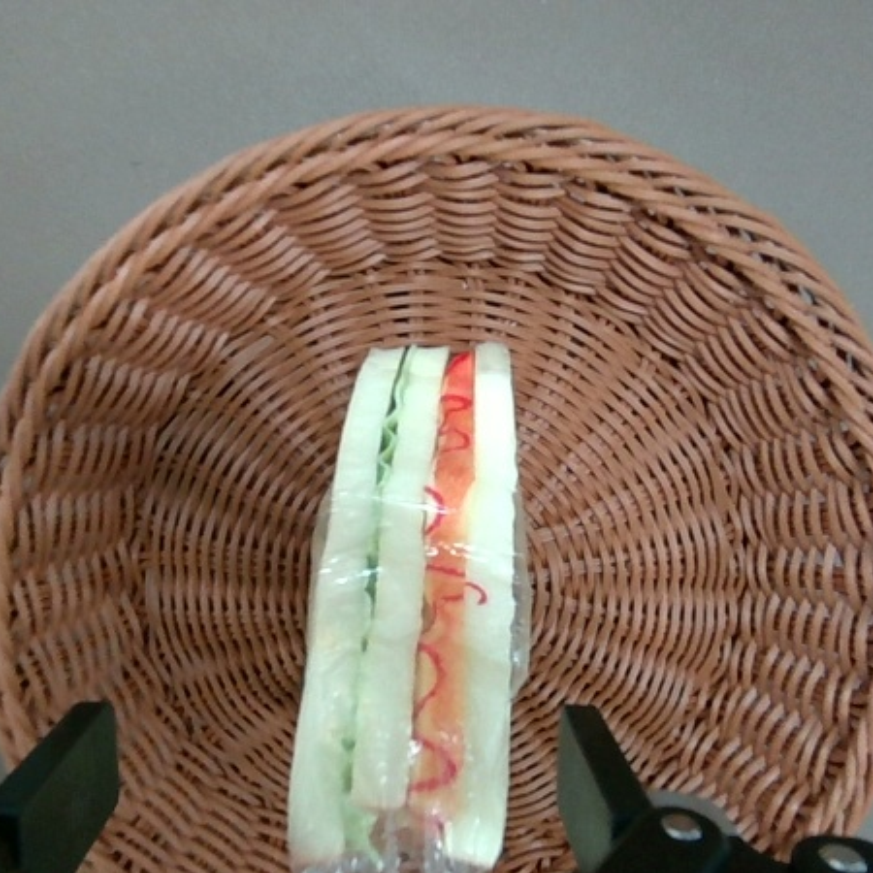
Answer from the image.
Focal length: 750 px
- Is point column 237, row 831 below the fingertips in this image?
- Yes.
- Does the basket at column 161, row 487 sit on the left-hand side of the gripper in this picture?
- Yes
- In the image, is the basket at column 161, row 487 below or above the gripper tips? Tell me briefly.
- The basket at column 161, row 487 appears above the gripper tips in the image.
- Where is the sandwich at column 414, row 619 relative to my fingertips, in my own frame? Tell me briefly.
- The sandwich at column 414, row 619 is 0.6 inches right, 0.6 inches up and 0.9 inches forward.
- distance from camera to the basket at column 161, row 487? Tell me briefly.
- Somewhere near 10.6 inches.
